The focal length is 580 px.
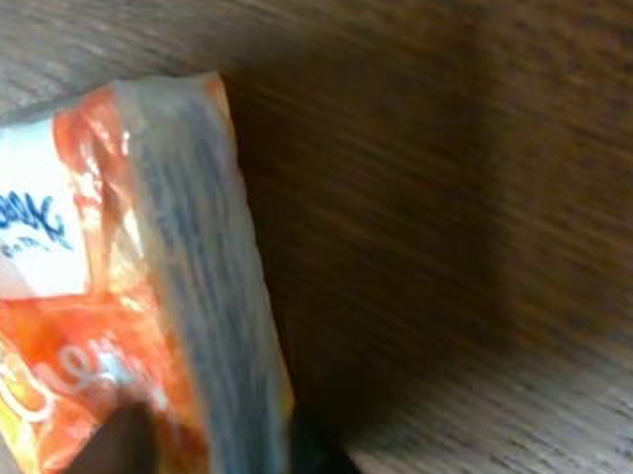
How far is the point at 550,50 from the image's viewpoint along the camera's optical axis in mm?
69

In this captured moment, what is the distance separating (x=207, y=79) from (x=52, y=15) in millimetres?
34

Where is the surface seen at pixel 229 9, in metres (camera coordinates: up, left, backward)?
(0.031, 0.012, -0.079)

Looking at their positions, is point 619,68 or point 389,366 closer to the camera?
point 619,68

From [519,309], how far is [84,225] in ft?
0.186

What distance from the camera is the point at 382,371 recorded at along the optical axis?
90mm

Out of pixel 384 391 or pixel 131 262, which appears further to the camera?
pixel 384 391

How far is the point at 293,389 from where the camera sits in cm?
9.6

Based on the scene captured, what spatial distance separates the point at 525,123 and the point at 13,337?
0.251ft

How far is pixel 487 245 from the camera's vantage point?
0.078 metres

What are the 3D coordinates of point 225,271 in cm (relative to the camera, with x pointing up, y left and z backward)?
(-0.5, 1.2, -7.6)

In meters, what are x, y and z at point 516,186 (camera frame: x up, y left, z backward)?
(0.006, -0.023, -0.075)

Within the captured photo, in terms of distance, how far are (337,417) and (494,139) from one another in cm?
4.9

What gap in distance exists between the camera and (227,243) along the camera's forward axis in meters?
0.076

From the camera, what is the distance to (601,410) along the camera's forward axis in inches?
3.19

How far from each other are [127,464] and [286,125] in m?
0.051

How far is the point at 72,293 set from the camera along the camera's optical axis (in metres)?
0.075

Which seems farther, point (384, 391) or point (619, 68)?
point (384, 391)

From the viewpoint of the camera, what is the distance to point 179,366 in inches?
2.90

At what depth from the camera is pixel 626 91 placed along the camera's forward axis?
0.068 m
